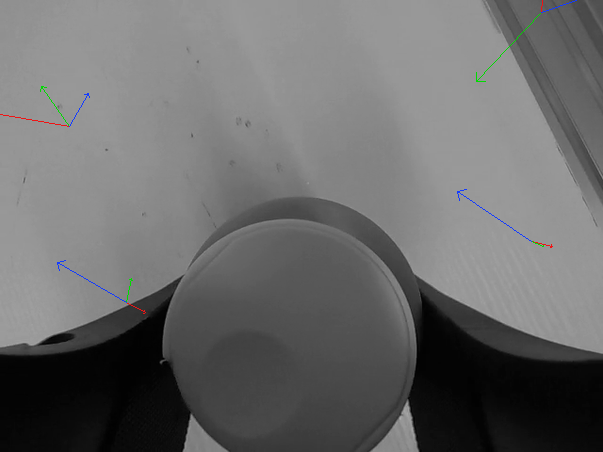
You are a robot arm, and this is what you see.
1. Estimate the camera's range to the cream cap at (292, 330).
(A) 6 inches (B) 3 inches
B
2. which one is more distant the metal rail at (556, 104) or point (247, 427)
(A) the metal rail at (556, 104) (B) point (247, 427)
A
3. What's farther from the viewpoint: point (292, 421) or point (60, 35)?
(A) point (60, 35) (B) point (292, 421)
A
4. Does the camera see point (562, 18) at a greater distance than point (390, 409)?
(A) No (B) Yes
B
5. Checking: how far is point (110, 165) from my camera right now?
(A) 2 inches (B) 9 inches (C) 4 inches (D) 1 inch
B
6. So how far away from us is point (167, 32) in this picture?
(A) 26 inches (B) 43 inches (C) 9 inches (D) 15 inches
C
